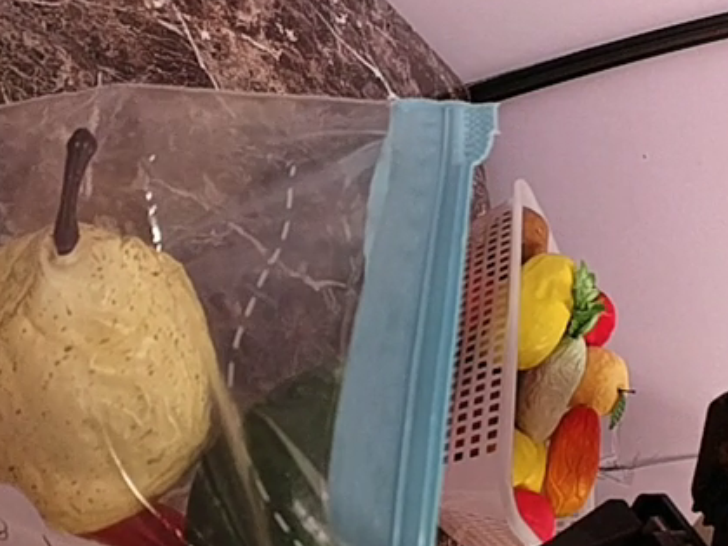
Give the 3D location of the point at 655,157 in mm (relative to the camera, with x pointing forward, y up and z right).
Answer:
(784, 173, 420)

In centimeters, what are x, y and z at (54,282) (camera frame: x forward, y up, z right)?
(15.3, -0.2, -8.7)

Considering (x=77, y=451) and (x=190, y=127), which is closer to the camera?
(x=77, y=451)

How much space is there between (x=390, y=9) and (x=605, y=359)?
464 mm

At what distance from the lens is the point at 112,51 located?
0.286m

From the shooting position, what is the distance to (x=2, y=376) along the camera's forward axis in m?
0.142

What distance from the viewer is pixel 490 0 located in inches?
28.38

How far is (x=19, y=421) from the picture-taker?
0.143m

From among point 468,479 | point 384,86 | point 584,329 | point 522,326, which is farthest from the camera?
point 384,86

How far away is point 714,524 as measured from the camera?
0.163 m

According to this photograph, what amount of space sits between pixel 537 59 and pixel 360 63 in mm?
441

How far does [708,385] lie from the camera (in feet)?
2.268

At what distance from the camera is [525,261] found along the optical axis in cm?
51.4

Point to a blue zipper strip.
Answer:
[402, 393]

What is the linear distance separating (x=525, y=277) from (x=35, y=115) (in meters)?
0.368

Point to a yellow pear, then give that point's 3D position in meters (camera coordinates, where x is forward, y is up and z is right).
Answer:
(70,374), at (0.148, -0.027, -0.081)

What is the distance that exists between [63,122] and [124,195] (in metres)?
0.047

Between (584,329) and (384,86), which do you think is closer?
(584,329)

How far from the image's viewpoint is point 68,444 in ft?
0.484
